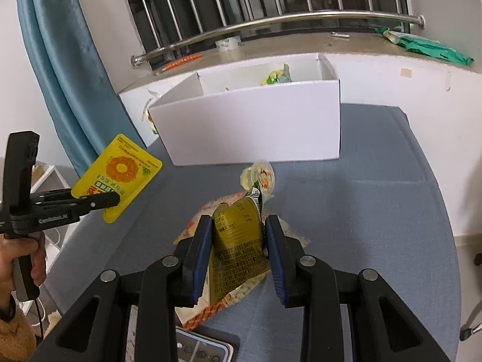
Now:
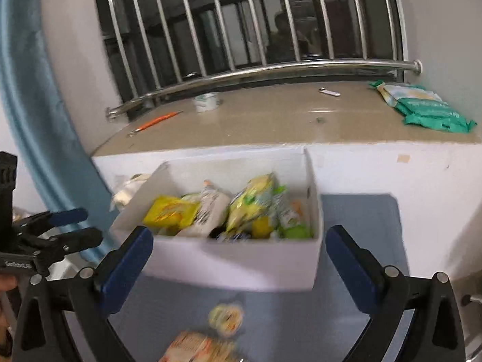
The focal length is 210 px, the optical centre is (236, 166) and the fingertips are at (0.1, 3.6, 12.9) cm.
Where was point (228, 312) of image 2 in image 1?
[260, 168]
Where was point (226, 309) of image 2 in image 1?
[257, 167]
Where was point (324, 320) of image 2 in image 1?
[354, 184]
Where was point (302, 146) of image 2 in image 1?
[316, 54]
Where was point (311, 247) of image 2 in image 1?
[332, 85]
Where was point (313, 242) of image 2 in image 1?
[333, 80]
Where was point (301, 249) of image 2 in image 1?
[323, 88]
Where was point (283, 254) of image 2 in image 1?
[307, 96]
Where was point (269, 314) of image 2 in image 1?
[298, 180]
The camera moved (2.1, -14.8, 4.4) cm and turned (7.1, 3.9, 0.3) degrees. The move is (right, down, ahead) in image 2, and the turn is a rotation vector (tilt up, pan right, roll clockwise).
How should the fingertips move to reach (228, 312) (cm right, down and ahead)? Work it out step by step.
In image 1: (260, 168)
Lens distortion: too large to triangulate
Depth by eye ≈ 21.8 cm
Right of the camera ≈ -1.1 cm
Down from the camera ≈ 18.3 cm
From the fingertips = (right, down, depth) - fingertips = (-1.1, 18.3, 21.8) - (0.1, 3.6, 12.9) = (-1.2, 14.7, 8.9) cm
Is that point where the fingertips would close? no
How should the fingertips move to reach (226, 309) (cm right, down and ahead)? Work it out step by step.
In image 1: (257, 167)
Lens distortion: too large to triangulate
Depth by eye ≈ 22.5 cm
Right of the camera ≈ -1.4 cm
Down from the camera ≈ 18.4 cm
From the fingertips = (right, down, depth) - fingertips = (-1.4, 18.4, 22.5) - (0.1, 3.6, 12.9) = (-1.5, 14.8, 9.6) cm
Is that point where the fingertips would close? no
